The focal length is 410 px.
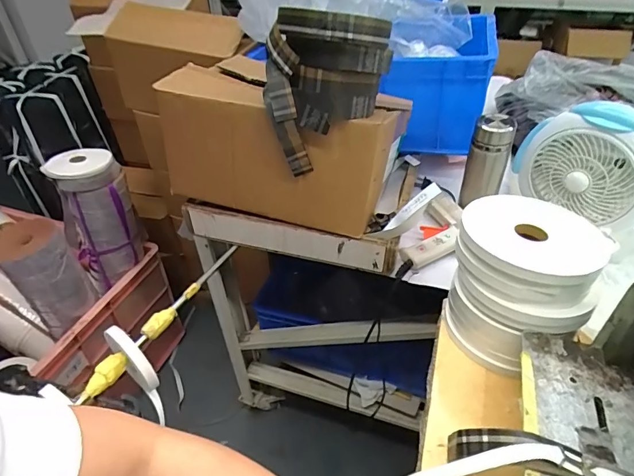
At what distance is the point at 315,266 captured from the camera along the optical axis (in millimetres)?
1247

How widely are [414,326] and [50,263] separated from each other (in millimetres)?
847

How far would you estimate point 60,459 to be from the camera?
0.760 ft

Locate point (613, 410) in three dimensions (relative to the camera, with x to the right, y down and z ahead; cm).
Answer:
(29.2, 17.0, 40.9)

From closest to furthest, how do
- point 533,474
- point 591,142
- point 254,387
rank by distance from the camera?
point 533,474, point 591,142, point 254,387

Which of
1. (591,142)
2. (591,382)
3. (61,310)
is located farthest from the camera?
(61,310)

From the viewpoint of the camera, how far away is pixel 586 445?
1.248 ft

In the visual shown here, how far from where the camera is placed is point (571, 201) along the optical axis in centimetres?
77.2

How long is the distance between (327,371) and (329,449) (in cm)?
34.4

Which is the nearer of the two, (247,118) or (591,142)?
(247,118)

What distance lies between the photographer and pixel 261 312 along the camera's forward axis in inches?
42.86

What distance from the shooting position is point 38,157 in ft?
4.358

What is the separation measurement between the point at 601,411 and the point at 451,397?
0.525ft

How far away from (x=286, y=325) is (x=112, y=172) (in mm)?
602

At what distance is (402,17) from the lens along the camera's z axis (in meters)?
0.919

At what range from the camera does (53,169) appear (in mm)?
1041

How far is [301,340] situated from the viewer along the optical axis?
1.020 metres

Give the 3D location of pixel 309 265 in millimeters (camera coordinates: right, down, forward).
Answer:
(-23, 84, 1249)

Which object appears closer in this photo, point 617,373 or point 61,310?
point 617,373

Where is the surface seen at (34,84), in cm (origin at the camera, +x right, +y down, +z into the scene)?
(-88.5, -48.0, 129.8)

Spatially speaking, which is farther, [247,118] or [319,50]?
[247,118]

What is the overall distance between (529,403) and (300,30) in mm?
503

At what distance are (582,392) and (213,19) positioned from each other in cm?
90.3
